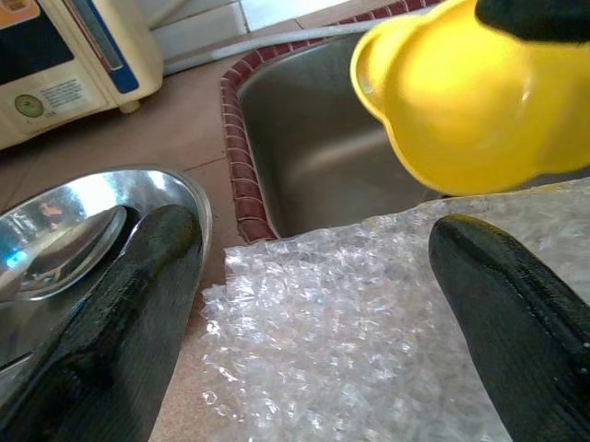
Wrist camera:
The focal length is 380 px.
**Question:** How long would a straight line from the spot at (371, 163) to the spot at (81, 77) be in centimetres?
**Answer:** I get 31.6 centimetres.

**Question:** Check which of the spot at (70, 182) and the spot at (371, 163) is farther from the camera.
**Answer:** It's the spot at (371, 163).

**Question:** Depth reading at the spot at (275, 75) in centimetres?
**Answer:** Its depth is about 39.5 centimetres.

**Question:** quick q: the spot at (420, 353) farther from cam than the spot at (256, 39)? Reply YES or NO.
**Answer:** NO

**Question:** Depth of the spot at (81, 77) from the viewer in centimetres?
**Answer:** About 29.7 centimetres from the camera.

